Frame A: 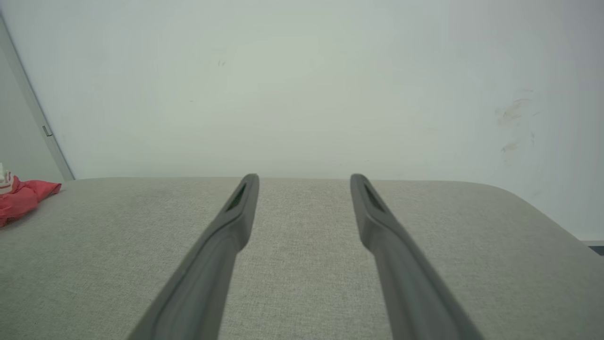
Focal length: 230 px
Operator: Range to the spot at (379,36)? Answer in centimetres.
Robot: 52.9 cm
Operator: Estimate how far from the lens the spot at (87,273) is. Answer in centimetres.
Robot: 27.6 cm
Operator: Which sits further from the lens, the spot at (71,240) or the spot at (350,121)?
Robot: the spot at (350,121)
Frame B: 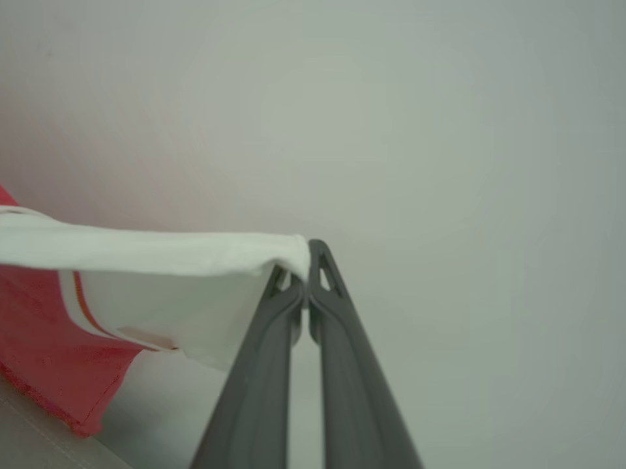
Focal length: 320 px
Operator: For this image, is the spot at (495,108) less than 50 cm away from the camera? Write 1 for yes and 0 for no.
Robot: 1
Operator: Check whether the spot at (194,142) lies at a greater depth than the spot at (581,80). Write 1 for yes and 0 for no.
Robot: 1
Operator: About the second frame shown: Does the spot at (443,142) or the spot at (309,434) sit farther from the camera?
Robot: the spot at (309,434)
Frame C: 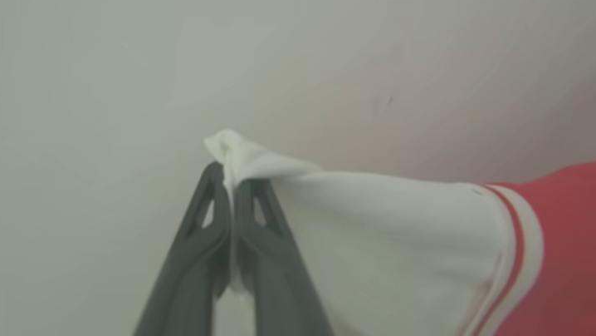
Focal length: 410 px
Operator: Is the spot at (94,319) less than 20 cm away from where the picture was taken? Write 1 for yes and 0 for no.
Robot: 0
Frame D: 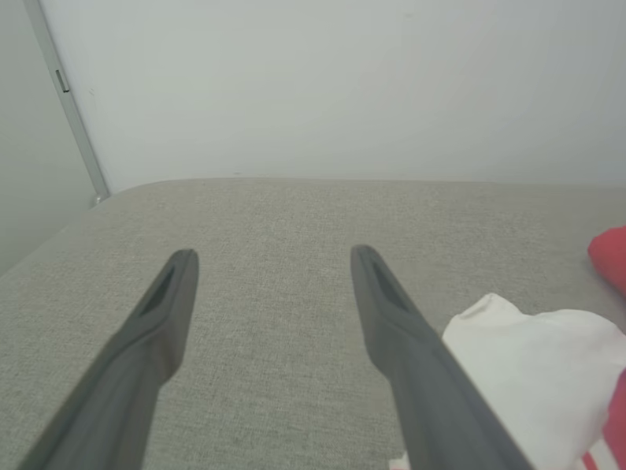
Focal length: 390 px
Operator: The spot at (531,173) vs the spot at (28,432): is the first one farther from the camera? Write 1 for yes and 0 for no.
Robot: 1
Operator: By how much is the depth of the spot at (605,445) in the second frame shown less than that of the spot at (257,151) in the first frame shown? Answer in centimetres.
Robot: 39.3 cm
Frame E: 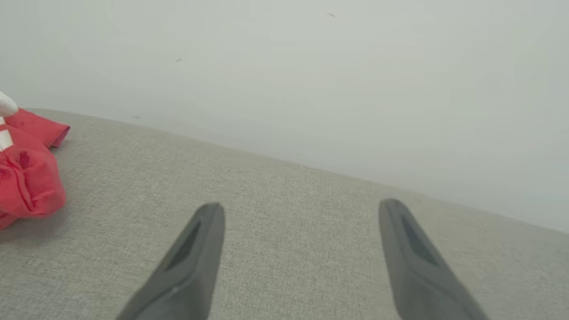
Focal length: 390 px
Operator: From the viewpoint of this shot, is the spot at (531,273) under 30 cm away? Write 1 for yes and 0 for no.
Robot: 0
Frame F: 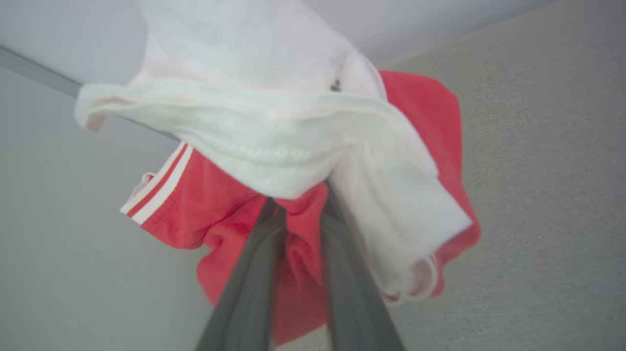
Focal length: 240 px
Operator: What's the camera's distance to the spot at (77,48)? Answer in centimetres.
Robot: 37.4 cm
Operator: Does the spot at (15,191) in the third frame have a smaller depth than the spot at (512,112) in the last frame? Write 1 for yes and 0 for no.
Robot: 1
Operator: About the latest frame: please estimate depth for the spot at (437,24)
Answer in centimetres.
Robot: 47.0 cm
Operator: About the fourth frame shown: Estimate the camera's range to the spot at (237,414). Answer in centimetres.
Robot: 20.4 cm
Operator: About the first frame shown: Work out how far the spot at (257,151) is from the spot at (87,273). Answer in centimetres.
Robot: 46.6 cm
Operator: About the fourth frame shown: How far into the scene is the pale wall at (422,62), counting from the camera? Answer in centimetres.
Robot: 53.2 cm
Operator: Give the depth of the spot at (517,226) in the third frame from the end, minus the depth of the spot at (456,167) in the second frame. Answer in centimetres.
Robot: 11.4 cm
